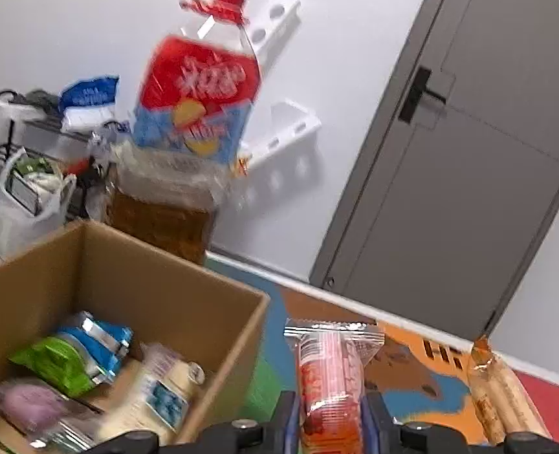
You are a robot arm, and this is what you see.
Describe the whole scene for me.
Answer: An open cardboard box with several packets in it stands on the left, next to a multicoloured surface. A clear-ended packet with a red middle is at the gripper at the bottom, and another wrapped item is at the right edge. Behind them are a large bottle with a red and blue label, a white wall, some clutter and a grey door.
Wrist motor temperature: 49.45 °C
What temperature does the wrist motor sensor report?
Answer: The wrist motor sensor reports 49.45 °C.
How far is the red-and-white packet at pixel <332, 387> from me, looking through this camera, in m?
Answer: 0.15 metres.
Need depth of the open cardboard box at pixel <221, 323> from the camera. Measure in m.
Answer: 0.33 metres.
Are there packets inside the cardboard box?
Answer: Yes, there are several packets inside the cardboard box.
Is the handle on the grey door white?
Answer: No, the handle on the grey door is black.
